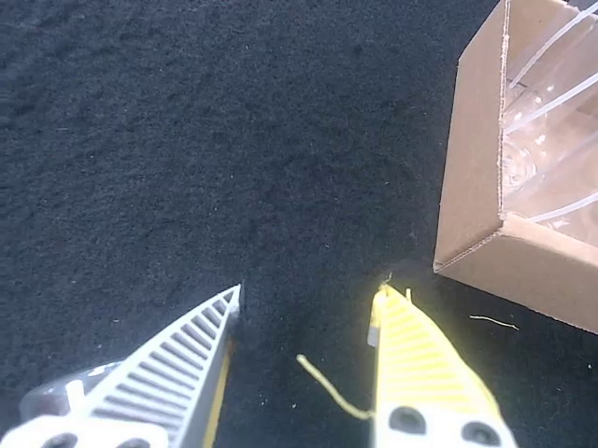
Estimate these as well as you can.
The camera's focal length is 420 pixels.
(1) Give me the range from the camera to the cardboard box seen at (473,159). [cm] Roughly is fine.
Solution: 19 cm.
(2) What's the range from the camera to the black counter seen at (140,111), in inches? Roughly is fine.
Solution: 8 in.
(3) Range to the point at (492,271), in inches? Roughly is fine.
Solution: 7 in.
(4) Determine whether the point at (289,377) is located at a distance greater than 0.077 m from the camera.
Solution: Yes.
